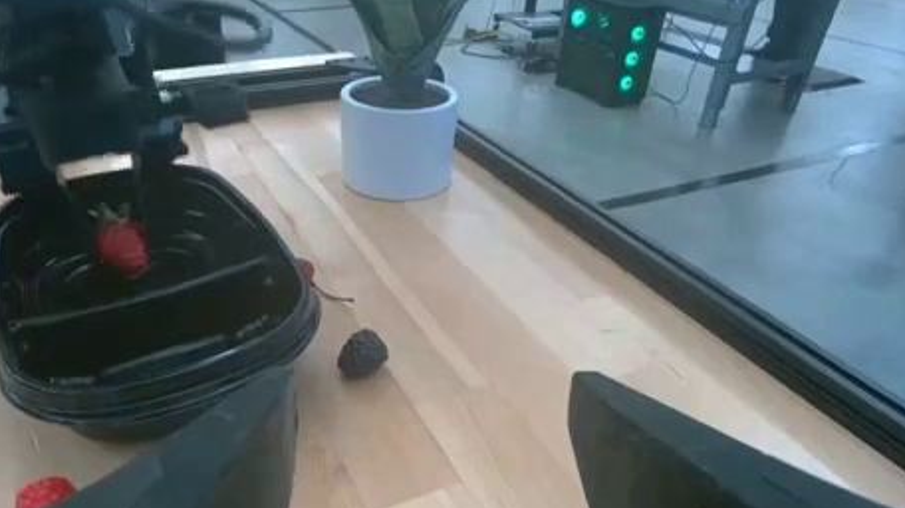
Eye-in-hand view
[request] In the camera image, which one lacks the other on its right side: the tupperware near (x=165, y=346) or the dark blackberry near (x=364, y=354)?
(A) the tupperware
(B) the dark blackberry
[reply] B
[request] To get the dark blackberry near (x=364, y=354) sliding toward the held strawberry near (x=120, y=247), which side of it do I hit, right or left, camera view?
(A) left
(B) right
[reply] B
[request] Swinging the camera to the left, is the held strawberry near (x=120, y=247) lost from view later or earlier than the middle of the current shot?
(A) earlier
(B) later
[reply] B
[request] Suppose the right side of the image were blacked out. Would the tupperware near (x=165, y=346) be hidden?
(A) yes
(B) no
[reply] B
